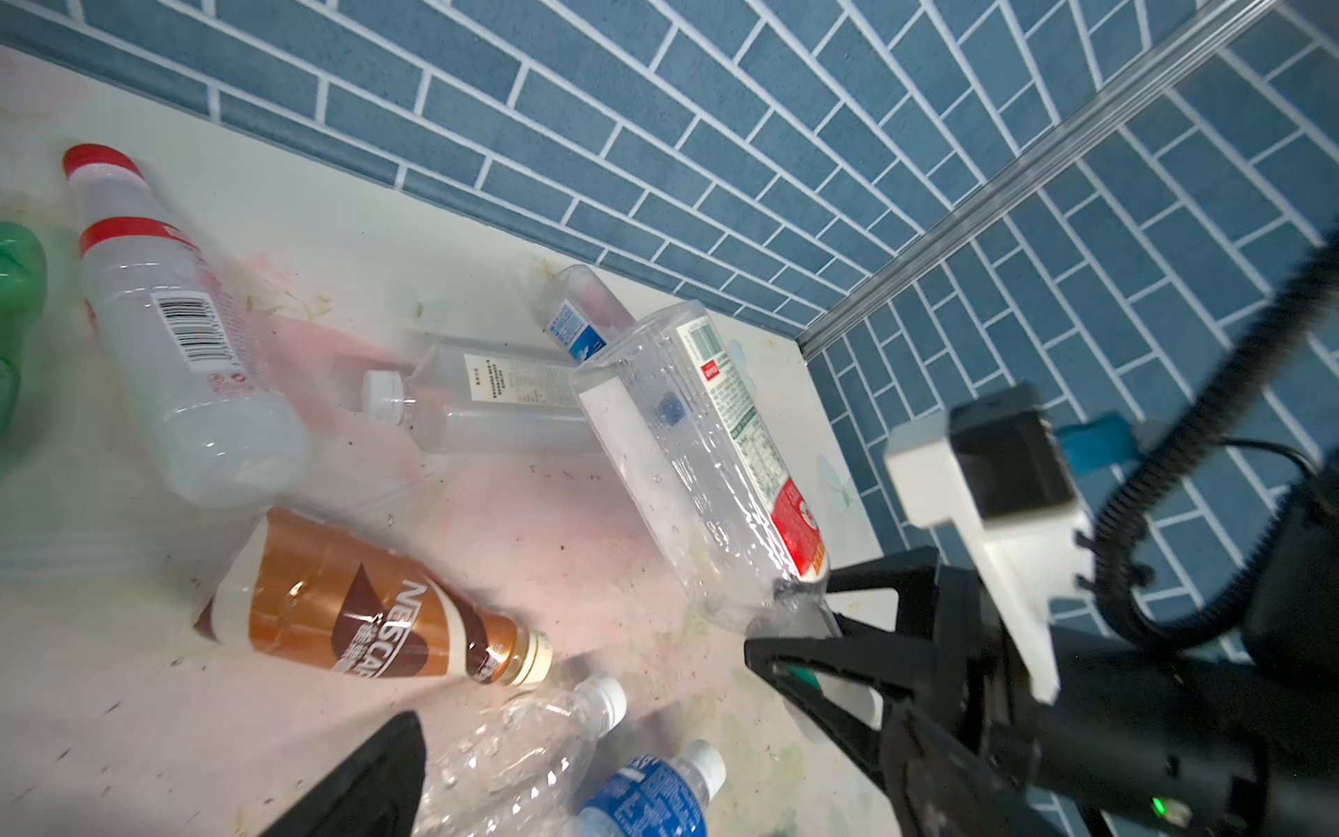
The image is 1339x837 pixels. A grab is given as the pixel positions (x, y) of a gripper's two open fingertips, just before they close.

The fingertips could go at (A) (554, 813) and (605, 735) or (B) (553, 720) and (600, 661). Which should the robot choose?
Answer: B

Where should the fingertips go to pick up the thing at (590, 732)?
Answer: [[578, 785], [596, 647]]

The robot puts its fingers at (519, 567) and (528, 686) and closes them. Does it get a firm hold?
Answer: No

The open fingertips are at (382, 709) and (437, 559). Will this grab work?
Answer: Yes

